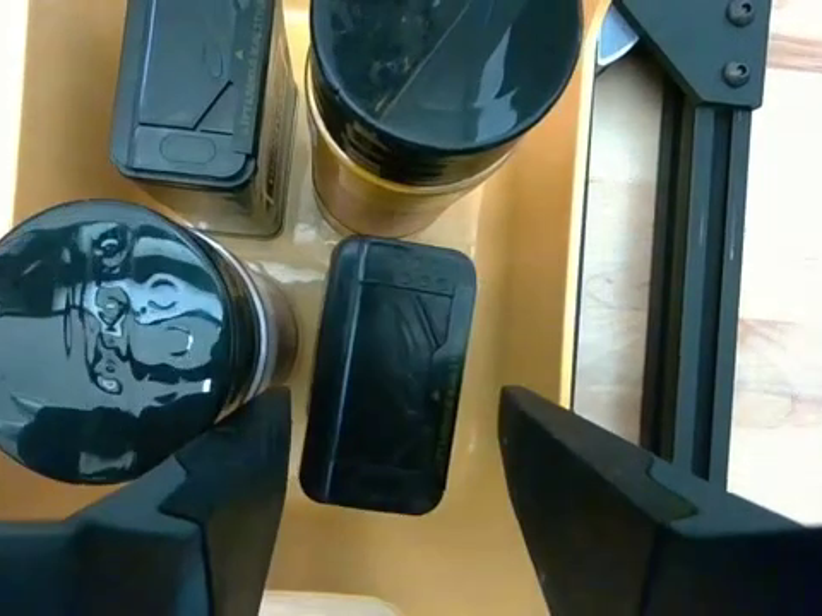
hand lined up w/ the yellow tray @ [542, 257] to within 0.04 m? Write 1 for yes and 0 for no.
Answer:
0
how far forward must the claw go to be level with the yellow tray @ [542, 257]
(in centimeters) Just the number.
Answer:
6.5
